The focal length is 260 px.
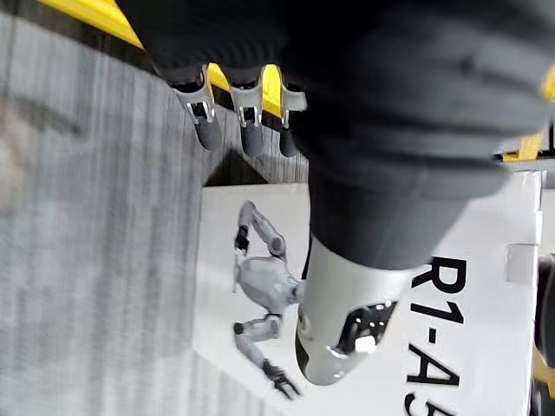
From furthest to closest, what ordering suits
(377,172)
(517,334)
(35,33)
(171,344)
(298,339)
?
(171,344) → (35,33) → (517,334) → (298,339) → (377,172)

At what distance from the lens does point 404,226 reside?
68 millimetres

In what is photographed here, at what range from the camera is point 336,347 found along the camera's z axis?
0.341 feet

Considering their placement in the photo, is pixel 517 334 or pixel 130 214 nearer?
pixel 517 334

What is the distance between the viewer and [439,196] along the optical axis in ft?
0.211

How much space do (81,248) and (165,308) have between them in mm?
235

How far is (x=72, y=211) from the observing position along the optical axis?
0.501 meters

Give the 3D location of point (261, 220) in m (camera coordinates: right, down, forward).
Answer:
(-0.049, 0.010, 0.525)

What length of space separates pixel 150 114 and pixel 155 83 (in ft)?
0.256

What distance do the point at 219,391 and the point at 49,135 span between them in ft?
2.550

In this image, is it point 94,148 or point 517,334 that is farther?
point 94,148

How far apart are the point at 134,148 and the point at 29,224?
0.238 meters

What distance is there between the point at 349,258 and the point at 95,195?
608 mm

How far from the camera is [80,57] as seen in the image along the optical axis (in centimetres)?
51.1

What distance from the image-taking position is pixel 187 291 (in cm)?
69.2

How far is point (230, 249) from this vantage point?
1.907 ft

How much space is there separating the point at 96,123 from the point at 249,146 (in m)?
0.511

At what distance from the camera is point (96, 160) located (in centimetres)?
53.0

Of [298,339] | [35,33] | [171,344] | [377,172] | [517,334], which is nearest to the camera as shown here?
[377,172]

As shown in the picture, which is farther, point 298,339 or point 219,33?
point 298,339

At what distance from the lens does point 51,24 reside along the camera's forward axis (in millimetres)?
471

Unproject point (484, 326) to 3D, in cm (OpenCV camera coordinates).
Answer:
(23.2, 13.0, 30.7)

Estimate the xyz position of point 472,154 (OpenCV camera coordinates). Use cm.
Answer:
(4.4, -1.4, 6.2)
